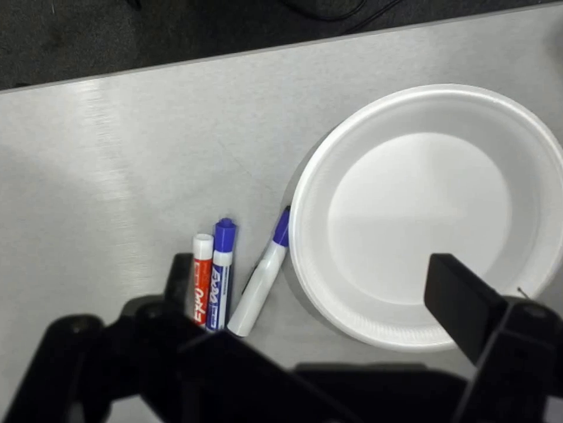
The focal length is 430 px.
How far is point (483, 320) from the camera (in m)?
0.125
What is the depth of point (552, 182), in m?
0.338
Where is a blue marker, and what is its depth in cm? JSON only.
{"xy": [224, 227], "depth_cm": 36.6}
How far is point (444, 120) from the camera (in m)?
0.340
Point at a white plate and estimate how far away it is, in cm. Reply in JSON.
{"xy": [436, 177], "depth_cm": 36.1}
